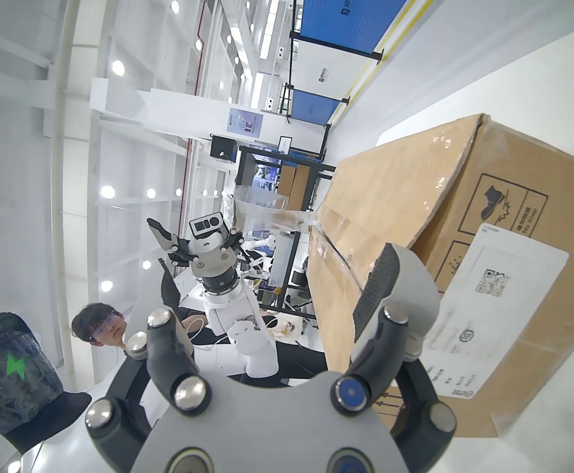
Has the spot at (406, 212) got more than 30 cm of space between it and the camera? no
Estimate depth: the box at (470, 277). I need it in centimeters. It's roughly 13.1 cm from the lens.
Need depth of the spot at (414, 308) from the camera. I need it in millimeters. About 73 mm from the camera.
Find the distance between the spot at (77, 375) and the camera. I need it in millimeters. Looks like 3326 mm.
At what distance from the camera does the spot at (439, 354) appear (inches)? Around 5.8 in.
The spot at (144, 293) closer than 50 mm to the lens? no
